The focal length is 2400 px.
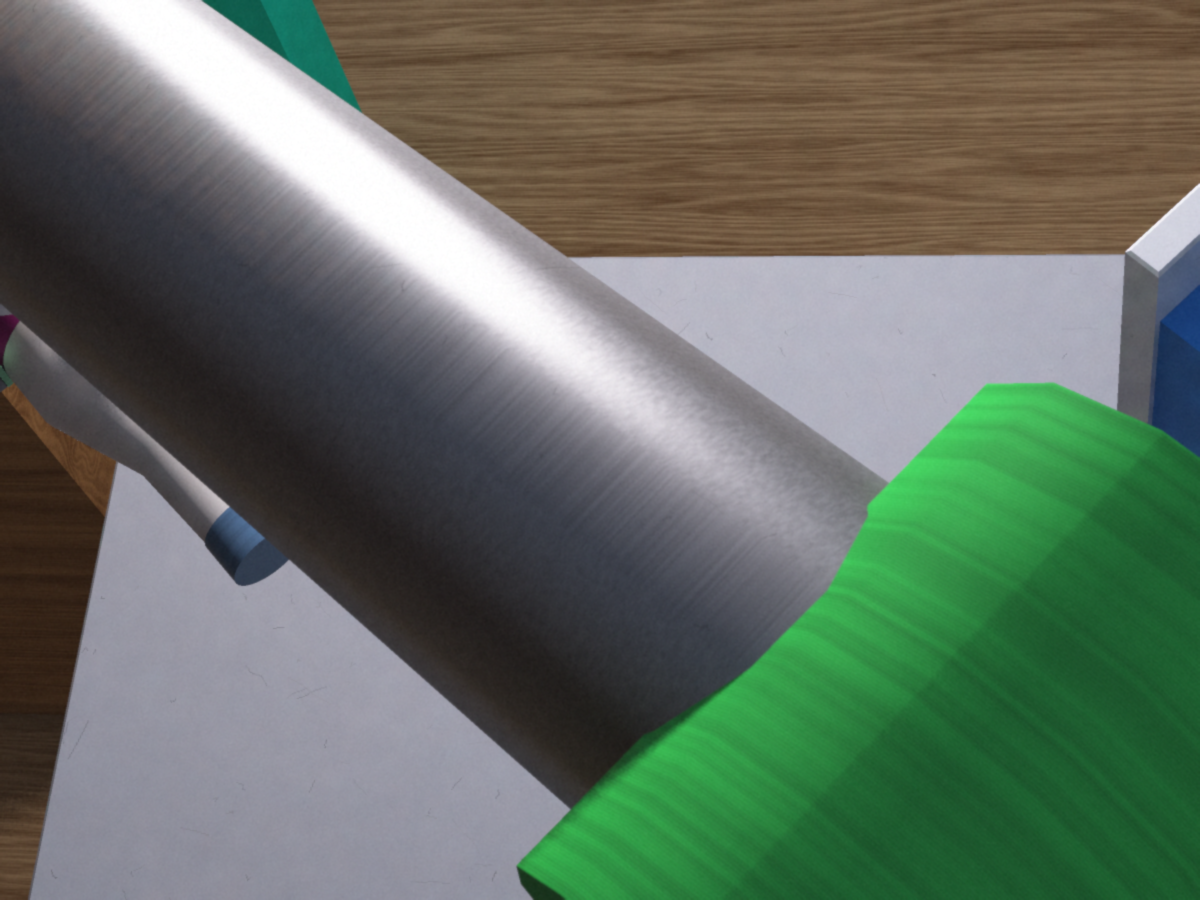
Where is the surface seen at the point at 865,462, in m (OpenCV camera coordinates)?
(0.129, 0.006, 1.166)

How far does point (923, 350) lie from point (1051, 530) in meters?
0.830

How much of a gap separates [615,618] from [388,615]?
0.058m

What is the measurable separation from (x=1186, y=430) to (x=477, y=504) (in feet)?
1.142

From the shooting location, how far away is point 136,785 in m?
1.154

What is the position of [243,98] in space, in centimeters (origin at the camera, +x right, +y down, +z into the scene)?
(-7.2, -7.1, 48.4)

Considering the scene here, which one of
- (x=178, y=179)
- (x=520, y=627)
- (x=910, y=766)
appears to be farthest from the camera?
(x=178, y=179)

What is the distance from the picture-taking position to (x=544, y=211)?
6.502 feet

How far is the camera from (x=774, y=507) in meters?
0.398

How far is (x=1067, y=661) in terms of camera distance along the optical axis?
0.355 m

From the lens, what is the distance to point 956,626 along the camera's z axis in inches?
14.22

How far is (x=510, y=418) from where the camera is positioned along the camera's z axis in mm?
419

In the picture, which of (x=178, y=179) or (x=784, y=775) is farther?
(x=178, y=179)

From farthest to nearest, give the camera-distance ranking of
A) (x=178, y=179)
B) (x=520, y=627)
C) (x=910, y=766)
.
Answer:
(x=178, y=179), (x=520, y=627), (x=910, y=766)

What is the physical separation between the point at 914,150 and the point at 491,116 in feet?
1.181

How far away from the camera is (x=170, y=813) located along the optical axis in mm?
1145

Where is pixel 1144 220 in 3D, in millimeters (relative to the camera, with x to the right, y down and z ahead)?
(428, -180, 1884)

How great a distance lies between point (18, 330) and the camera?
2.725 ft

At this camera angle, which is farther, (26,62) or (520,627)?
(26,62)

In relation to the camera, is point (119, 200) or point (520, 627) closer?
point (520, 627)

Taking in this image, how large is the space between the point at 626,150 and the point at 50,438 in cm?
72.3

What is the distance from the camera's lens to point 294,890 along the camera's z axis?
1.117 metres

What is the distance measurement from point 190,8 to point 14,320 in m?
0.336
